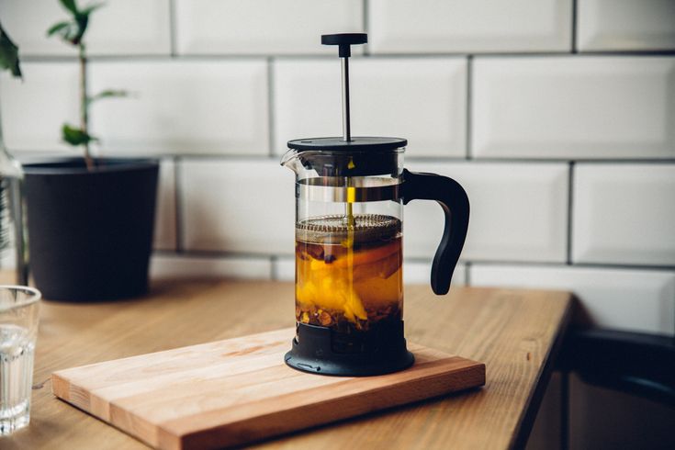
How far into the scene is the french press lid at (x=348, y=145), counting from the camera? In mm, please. 822 millimeters
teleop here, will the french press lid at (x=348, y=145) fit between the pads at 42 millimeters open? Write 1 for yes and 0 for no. 0
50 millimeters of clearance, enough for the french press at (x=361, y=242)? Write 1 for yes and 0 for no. 0
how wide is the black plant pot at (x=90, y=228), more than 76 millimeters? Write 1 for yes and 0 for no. 1
